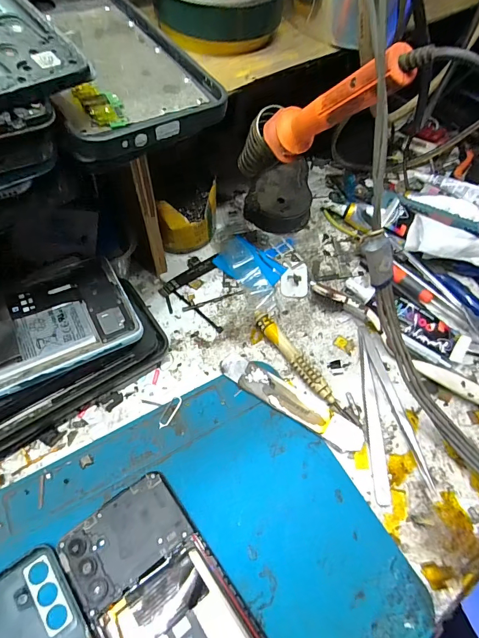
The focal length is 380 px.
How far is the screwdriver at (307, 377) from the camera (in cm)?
29.9
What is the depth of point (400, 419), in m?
0.285
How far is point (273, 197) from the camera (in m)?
0.372
